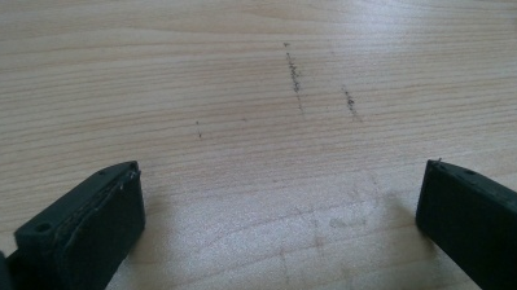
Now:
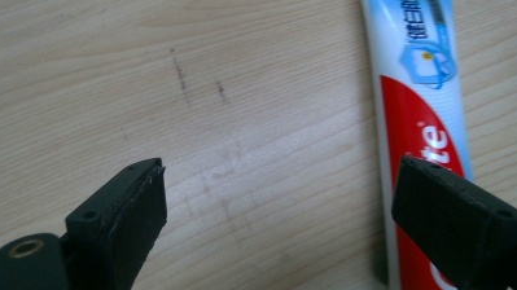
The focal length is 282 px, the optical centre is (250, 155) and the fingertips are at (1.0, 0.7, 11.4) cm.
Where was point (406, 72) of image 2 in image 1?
out of view
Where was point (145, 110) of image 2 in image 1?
[237, 106]
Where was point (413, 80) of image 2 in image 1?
out of view
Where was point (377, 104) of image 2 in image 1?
out of view
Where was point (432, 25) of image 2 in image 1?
out of view
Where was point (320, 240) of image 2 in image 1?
out of view
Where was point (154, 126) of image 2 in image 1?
[247, 129]
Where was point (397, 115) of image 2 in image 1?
out of view
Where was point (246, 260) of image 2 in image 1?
out of view
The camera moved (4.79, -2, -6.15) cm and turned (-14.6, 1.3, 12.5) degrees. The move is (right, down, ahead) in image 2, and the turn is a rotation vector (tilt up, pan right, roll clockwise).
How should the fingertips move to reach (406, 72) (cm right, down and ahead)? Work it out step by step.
Same point in image 1: out of view, so can't triangulate
Depth ~ 13.9 cm
Right of the camera = (x - centre x) * depth / focal length = (406 - 250) * 13.9 / 282 = 7.7 cm
Down from the camera = (y - centre y) * depth / focal length = (72 - 155) * 13.9 / 282 = -4.1 cm
From the fingertips = (right, down, depth) - fingertips = (7.7, -4.1, 13.9) - (1.0, 0.7, 11.4) = (6.7, -4.8, 2.5) cm
If I closed now, would that point be between the fingertips? no
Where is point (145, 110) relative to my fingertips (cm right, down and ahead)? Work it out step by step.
Same point in image 1: (237, 106)
Lens distortion: small
With the camera's turn undone = (237, 106) rotated by (14.6, -1.3, -12.5) degrees = (210, 32)
Disparity in y = 32 - 110 = -78 px
Pixels from centre = 32 - 155 = -123 px
Depth = (focal length * move down - pixels from centre * move ahead) / disparity = (282 * (-2) - (-123) * (-6.15)) / (-78) = (-564 - 756.45) / (-78) = -1320.45 / (-78) = 16.9 cm
Right of the camera = (x - centre x) * depth / focal length = (145 - 250) * 16.9 / 282 = -6.3 cm
Down from the camera = (y - centre y) * depth / focal length = (110 - 155) * 16.9 / 282 = -2.7 cm
From the fingertips = (right, down, depth) - fingertips = (-6.3, -2.7, 16.9) - (1.0, 0.7, 11.4) = (-7.3, -3.4, 5.5) cm
If I closed now, would that point be between the fingertips? no
